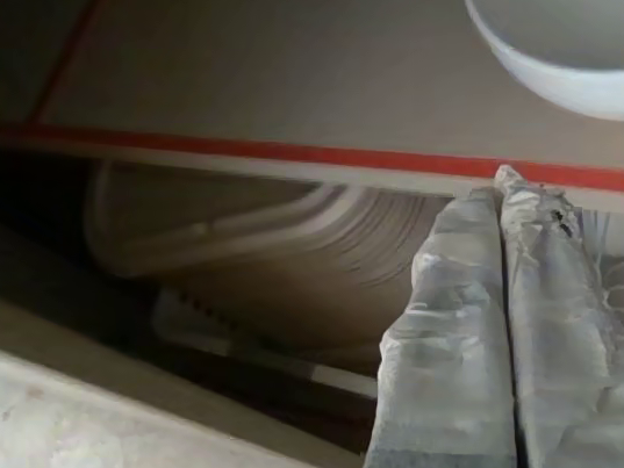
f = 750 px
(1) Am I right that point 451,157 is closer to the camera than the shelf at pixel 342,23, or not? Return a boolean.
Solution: True
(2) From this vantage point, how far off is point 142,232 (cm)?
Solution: About 51.7 centimeters
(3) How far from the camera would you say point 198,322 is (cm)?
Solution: About 62.8 centimeters
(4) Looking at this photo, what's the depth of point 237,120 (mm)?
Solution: About 370 millimeters
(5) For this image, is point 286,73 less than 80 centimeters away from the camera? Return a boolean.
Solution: True
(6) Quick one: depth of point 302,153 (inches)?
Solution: About 13.4 inches
